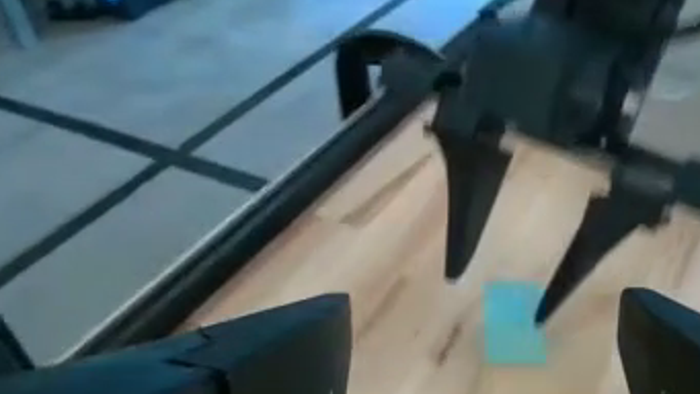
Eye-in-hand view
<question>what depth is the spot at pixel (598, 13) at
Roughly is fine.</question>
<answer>Close to 27 cm.</answer>
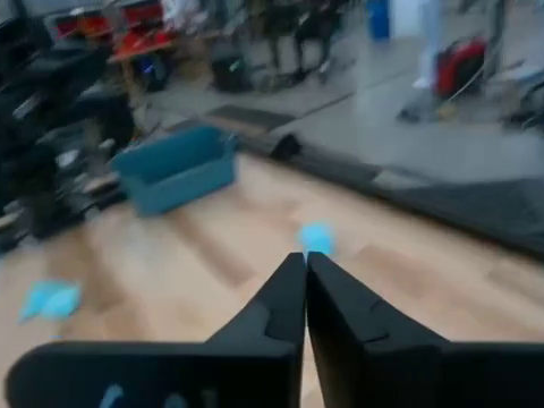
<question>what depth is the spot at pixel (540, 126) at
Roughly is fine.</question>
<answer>Close to 241 cm.</answer>
